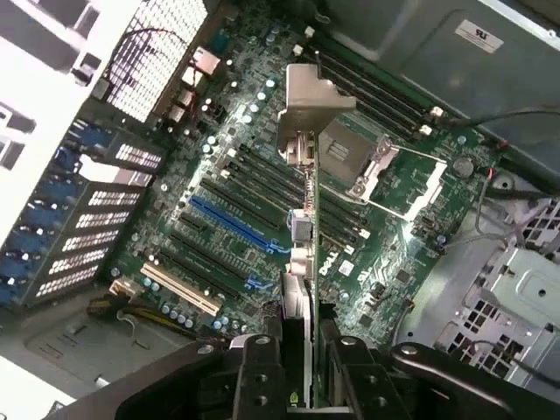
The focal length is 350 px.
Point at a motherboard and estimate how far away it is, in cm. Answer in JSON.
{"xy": [203, 253], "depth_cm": 34.5}
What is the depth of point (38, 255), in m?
0.238
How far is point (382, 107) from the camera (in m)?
0.338
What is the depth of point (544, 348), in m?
0.268
